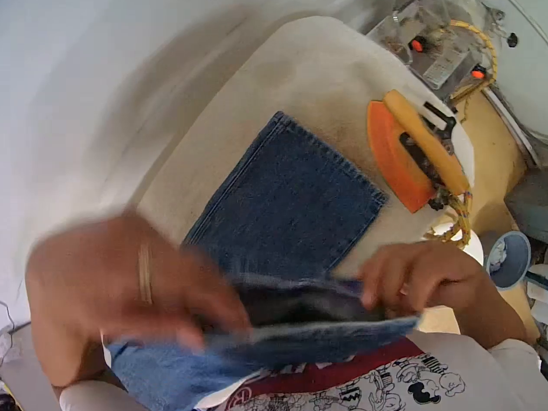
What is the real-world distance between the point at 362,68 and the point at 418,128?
0.188m

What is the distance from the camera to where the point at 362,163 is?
0.431m

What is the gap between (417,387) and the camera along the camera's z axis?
0.550 feet

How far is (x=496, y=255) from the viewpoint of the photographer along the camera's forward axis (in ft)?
3.251

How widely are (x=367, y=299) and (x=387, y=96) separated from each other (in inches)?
10.35

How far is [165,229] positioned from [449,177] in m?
0.506

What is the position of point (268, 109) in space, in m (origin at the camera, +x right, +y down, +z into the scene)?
(-0.012, -0.169, 0.451)

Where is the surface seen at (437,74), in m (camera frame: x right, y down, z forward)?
(0.305, -0.257, 0.395)

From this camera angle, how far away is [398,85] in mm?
400

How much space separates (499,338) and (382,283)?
0.216m

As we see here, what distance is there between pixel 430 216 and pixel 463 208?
88 millimetres

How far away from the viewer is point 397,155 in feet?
1.288

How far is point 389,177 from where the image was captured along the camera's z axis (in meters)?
0.412

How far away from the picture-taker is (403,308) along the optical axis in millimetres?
167

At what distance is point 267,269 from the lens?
0.471m

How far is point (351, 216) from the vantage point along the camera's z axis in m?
0.429

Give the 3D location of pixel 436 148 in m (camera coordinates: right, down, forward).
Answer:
(0.210, -0.077, 0.297)

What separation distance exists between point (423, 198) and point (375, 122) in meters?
0.152
